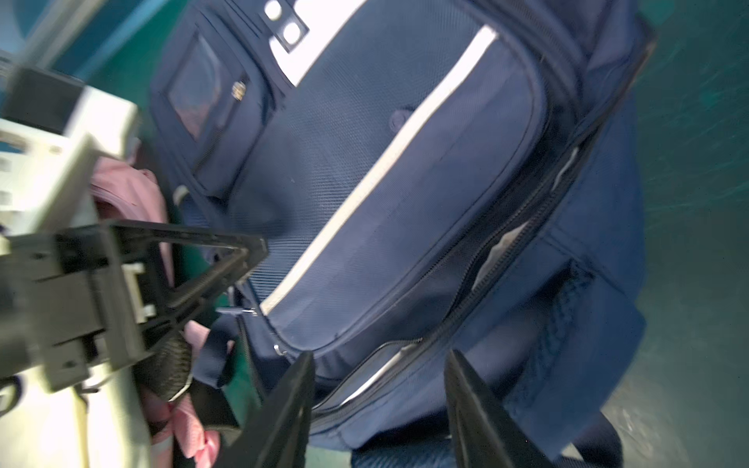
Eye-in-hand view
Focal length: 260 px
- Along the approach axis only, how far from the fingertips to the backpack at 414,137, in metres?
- 0.10 m.
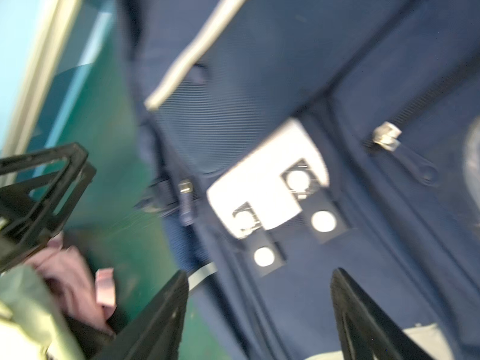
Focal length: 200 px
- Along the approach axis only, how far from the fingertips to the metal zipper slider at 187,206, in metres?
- 0.12 m.
